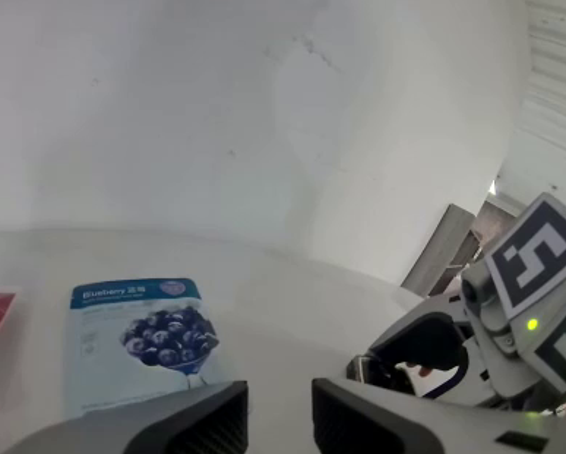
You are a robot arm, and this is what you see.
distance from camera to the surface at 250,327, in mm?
The camera is 187 mm from the surface at 250,327.
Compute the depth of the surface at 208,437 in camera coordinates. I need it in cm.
The surface at 208,437 sits about 5.1 cm away.
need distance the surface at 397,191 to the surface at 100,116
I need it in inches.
It comes to 24.6 in.
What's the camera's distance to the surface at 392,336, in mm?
Depth: 173 mm.
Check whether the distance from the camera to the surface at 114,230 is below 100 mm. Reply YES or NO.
NO.
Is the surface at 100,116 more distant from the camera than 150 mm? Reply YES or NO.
YES.
